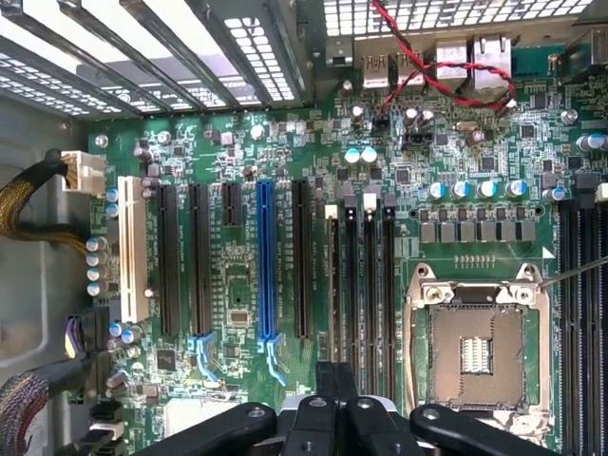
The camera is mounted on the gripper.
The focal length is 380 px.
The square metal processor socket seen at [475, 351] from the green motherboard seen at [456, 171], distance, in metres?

It comes to 0.101 m.

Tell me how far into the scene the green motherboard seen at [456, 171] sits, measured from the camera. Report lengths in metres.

Looks like 0.207 m.

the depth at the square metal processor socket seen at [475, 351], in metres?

That's 0.207 m.

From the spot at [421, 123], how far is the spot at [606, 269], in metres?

Close to 0.124 m.

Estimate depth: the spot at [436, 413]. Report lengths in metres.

I'd say 0.101 m.

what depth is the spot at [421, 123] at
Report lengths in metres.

0.205 m from the camera.

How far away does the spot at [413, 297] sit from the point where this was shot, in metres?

0.209 m or so.

